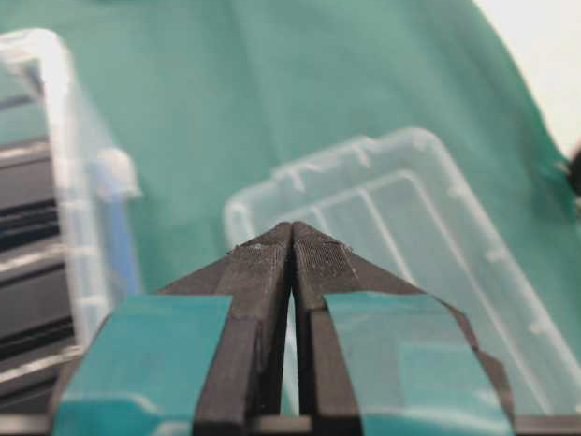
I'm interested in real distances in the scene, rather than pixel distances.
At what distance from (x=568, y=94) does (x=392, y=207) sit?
0.661 ft

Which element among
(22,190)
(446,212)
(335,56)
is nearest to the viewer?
(22,190)

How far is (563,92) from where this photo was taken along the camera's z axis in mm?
545

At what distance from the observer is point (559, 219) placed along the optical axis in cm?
48.8

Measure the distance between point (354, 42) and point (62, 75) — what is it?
0.307 metres

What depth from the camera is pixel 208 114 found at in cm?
55.4

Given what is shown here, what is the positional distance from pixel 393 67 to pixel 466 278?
21.8 cm

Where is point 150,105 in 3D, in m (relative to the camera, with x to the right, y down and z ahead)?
(-0.133, -0.107, 0.562)

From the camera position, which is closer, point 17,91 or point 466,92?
point 17,91

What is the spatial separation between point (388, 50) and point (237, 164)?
0.189m

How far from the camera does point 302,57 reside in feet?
1.900

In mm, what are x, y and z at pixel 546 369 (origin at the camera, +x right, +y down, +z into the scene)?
(186, 110, 435)

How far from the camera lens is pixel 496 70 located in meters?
0.560

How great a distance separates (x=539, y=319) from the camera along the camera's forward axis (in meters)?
0.451

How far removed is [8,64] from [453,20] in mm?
413

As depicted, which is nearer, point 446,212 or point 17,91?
point 17,91

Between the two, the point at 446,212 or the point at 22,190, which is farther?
the point at 446,212

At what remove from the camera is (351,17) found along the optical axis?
60.0cm

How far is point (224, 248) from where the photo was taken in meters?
0.492

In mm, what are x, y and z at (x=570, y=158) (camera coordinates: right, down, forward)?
(238, -51, 509)

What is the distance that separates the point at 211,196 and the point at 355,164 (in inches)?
5.01

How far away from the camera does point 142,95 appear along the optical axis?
56.8 cm

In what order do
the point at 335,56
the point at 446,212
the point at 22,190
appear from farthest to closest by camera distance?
the point at 335,56 → the point at 446,212 → the point at 22,190
